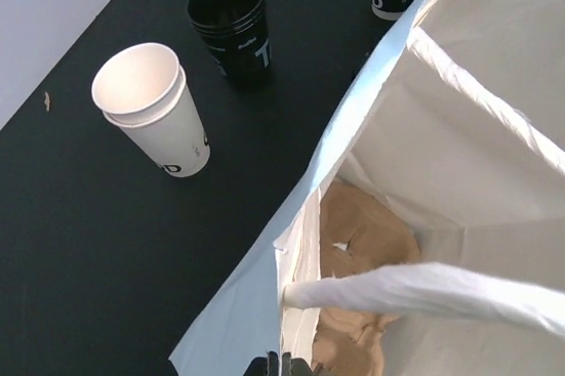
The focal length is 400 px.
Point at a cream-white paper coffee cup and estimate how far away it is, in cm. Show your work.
Location: (139, 90)
Endpoints: (111, 57), (208, 154)
Apparent size = √((208 - 111)² + (154 - 57)²) = 137 px
True size ≈ 13.7 cm
Depth = focal length × true size / apparent size = 400 × 13.7 / 137 = 40.0 cm
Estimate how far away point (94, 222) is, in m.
0.47
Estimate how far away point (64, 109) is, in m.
0.56
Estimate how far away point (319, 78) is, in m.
0.50
